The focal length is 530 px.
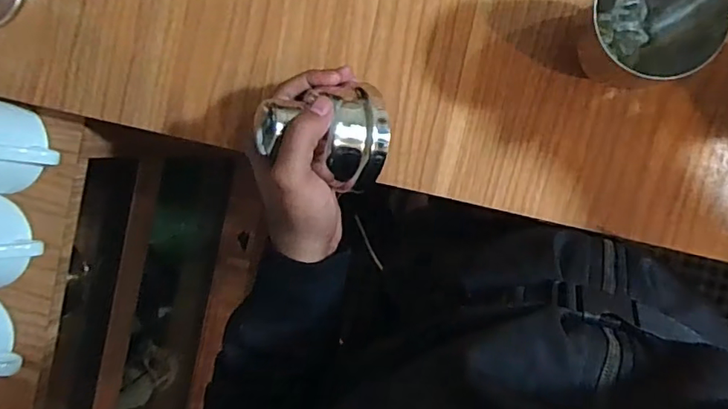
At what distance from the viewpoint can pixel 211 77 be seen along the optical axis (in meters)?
0.461

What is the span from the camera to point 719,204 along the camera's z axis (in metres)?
0.414

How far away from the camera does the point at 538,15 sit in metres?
0.420

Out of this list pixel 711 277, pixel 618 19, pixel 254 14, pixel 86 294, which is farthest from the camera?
pixel 711 277

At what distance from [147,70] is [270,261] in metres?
0.211

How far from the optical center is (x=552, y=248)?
377mm

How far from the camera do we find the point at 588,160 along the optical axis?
1.396ft

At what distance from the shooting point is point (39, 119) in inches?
20.28

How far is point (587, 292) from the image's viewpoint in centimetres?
34.4

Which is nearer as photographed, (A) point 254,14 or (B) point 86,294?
(A) point 254,14

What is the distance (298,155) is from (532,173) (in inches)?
7.98

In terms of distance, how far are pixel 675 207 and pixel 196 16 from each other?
1.416ft

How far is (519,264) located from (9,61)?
476 mm

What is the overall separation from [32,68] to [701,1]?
560 millimetres

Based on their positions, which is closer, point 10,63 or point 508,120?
point 508,120

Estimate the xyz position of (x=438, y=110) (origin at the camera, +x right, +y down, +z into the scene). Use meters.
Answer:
(0.063, -0.079, 0.439)

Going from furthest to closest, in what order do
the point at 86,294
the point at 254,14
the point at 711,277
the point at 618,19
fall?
the point at 711,277
the point at 86,294
the point at 254,14
the point at 618,19

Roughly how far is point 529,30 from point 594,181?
0.443 ft

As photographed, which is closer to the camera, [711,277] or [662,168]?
[662,168]

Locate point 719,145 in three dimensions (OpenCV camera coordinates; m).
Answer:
(0.287, -0.048, 0.410)

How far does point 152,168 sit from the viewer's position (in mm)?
685

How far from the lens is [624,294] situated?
0.344 m

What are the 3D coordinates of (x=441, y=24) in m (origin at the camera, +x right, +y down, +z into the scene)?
(0.065, -0.150, 0.433)
